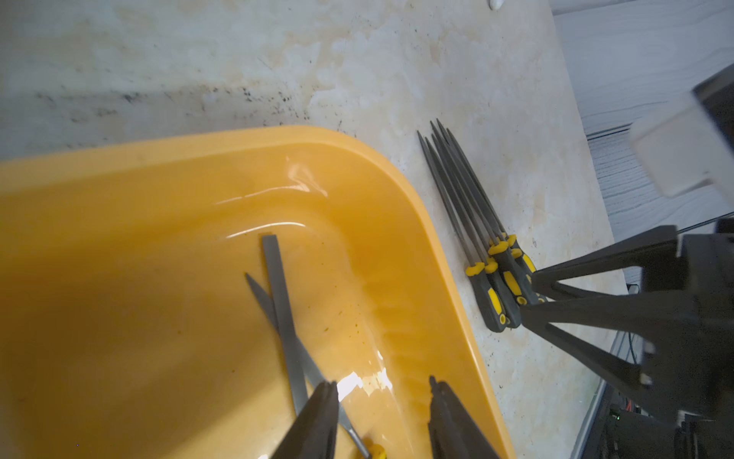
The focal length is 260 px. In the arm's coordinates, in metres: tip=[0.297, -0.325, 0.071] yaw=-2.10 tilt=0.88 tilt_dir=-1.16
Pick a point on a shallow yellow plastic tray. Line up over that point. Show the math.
Shallow yellow plastic tray: pixel (143, 367)
Where the gripper would land: (319, 358)
Offset right in the image ≈ -0.071 m
Offset up in the image ≈ 0.006 m, after correcting for the viewing angle (in raw pixels, the point is below the landing spot)
Image right, in the arm's axes = (cos(yaw), sin(yaw)) = (cos(-2.10), sin(-2.10)) = (-0.505, -0.863)
Image up, in the arm's axes = (-sin(yaw), cos(yaw)) = (0.863, -0.505)
Move = offset right × image right + offset up × image up = -0.071 × (-0.505, -0.863) + 0.006 × (0.863, -0.505) = (0.041, 0.058) m
Target = tip + move = (0.297, -0.325) + (0.041, 0.058) = (0.338, -0.267) m
Length of the move = √(0.041² + 0.058²) = 0.071 m
Already lined up (within 0.02 m)? 0.071 ≥ 0.02, so no
